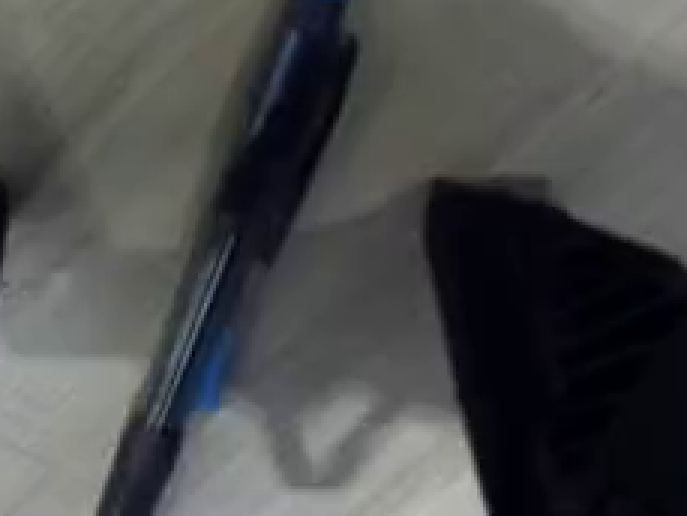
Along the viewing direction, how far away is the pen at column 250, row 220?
About 7.8 inches.
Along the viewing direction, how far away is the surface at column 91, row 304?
About 8.3 inches.
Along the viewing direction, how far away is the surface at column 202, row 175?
About 7.9 inches.
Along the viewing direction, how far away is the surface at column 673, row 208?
About 8.4 inches.
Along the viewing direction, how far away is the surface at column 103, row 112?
About 7.6 inches.
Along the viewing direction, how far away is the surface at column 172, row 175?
About 7.9 inches.
